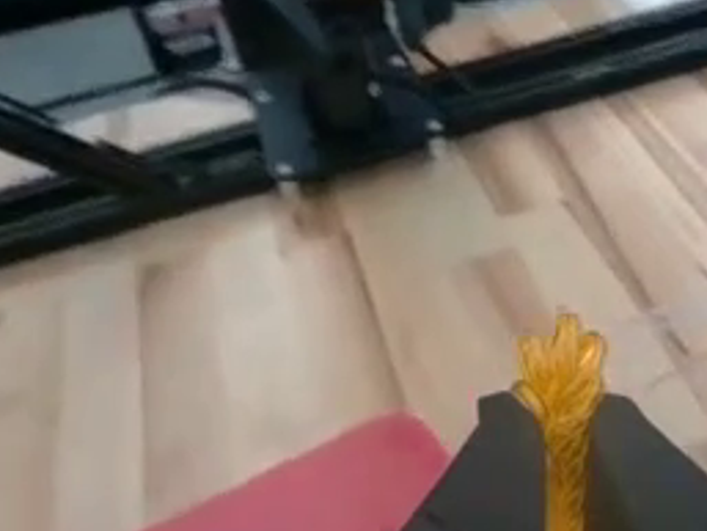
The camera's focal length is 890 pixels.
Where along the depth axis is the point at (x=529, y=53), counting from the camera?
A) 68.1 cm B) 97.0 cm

A

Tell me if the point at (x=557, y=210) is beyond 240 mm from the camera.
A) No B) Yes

B

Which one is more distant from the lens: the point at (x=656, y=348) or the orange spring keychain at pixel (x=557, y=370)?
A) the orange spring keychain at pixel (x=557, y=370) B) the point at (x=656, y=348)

B

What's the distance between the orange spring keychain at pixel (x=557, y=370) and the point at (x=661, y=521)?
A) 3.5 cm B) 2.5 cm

A

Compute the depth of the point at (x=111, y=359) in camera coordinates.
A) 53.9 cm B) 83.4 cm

A

